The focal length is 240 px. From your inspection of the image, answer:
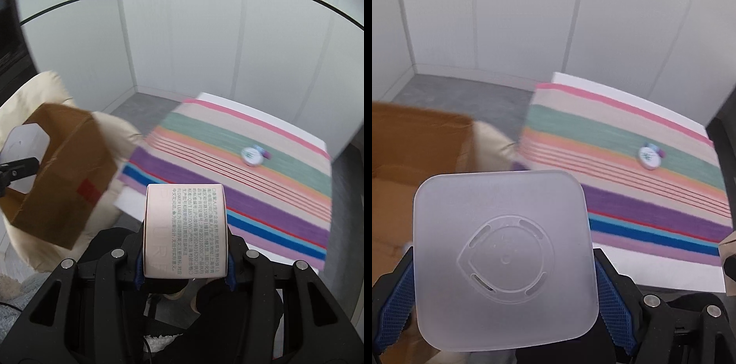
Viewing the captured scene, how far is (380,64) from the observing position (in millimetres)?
864

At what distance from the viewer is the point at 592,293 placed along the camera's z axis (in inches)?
4.30

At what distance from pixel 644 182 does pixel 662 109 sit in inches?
12.62

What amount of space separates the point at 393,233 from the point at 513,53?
1.046m

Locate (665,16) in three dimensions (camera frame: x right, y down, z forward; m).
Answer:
(0.532, -0.704, 0.783)

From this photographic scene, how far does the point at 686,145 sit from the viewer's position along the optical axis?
0.622 meters

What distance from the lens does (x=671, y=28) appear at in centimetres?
82.2

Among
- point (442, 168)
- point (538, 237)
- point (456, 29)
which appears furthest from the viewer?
point (456, 29)

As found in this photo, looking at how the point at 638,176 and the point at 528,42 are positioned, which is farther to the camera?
the point at 528,42

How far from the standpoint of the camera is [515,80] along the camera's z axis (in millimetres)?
1227

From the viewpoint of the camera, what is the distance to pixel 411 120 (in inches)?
11.13

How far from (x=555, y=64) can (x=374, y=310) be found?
48.71 inches

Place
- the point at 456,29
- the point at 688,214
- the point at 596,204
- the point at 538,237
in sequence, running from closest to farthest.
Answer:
the point at 538,237 < the point at 596,204 < the point at 688,214 < the point at 456,29

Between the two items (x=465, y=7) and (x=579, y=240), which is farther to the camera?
(x=465, y=7)

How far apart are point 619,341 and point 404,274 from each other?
0.088 meters

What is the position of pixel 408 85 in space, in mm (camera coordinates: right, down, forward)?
(-835, -597, 1154)

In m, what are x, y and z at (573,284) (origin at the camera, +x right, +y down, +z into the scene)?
(0.010, 0.048, 0.107)

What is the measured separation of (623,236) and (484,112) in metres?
0.951

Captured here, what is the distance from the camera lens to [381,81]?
924 millimetres

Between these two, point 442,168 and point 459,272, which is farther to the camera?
point 442,168

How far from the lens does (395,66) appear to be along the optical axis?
0.993m

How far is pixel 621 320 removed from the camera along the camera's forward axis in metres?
0.074
